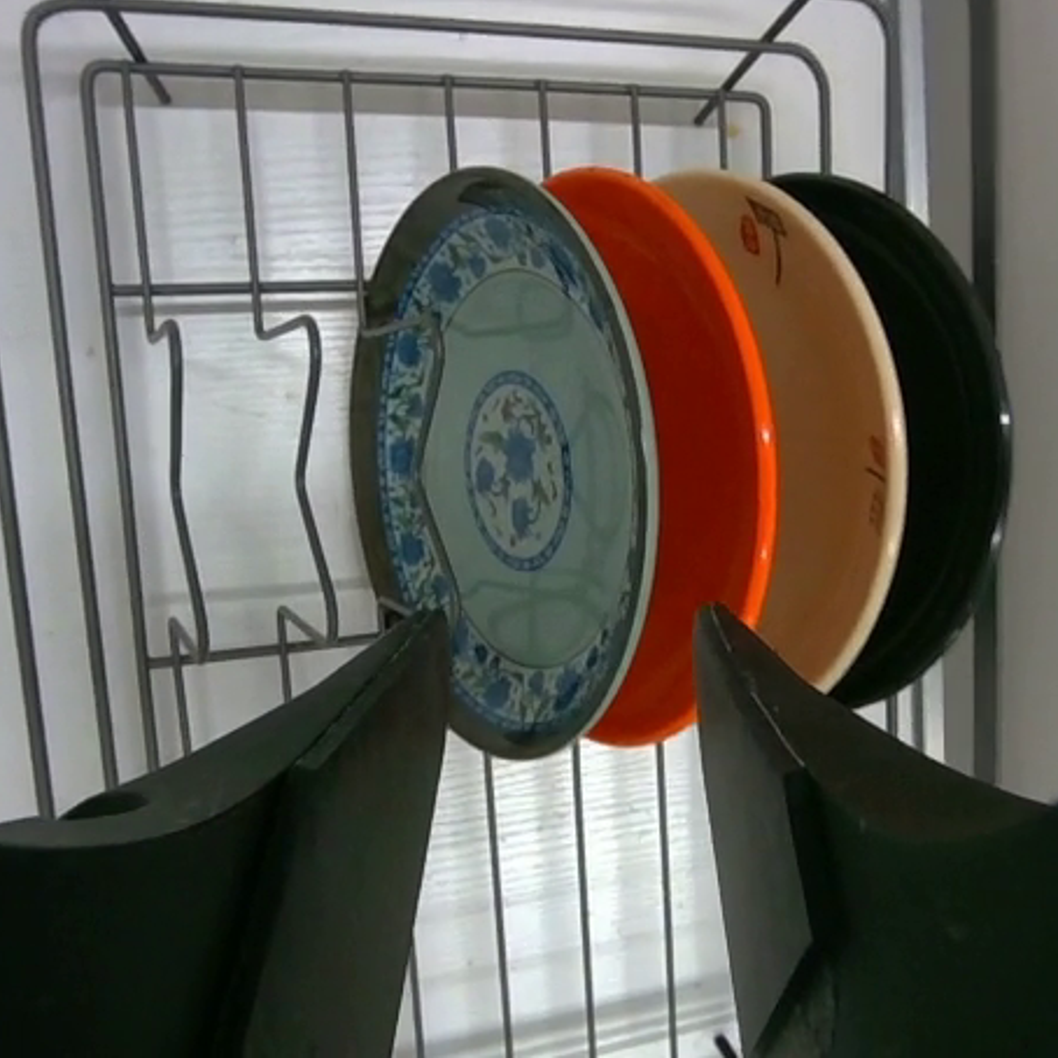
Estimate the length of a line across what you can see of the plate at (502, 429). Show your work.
Actual size ~ 14.4 cm
Edge pixels: (504, 173), (504, 756)
Apparent size = 756 - 173 = 583 px
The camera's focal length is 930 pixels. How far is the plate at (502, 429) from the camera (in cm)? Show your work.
Depth = focal length * actual size / apparent size = 930 * 14.4 / 583 = 23.0 cm
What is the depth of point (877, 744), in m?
0.09
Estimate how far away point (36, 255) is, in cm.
27.3
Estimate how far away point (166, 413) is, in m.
0.29
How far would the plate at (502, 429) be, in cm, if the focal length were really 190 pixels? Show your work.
Depth = focal length * actual size / apparent size = 190 * 14.4 / 583 = 4.7 cm
